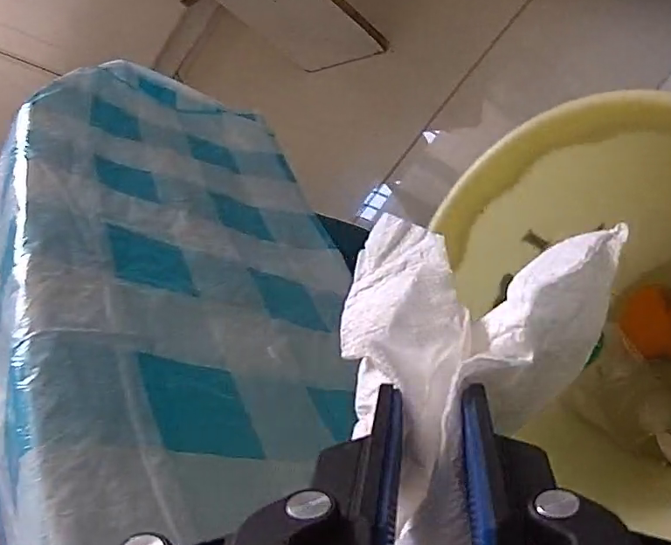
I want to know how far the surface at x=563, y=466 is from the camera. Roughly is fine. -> I'd say 28 cm.
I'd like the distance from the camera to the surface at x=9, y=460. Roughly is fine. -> Looks like 19 cm.
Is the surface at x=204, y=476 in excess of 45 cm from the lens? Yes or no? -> no
